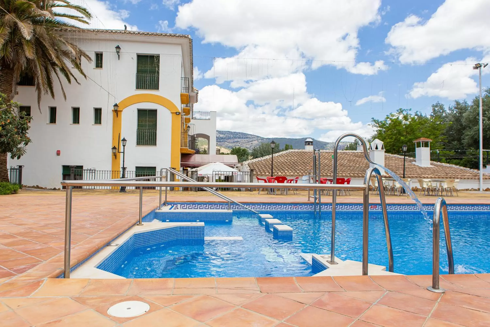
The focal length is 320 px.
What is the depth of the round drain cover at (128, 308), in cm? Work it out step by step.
Edge pixels: (108, 309), (149, 309)
Actual size ≈ 29.1 cm
Size in the image = 149 - 108 = 41 px
Depth = focal length × actual size / size in the image = 320 × 29.1 / 41 = 227.1 cm
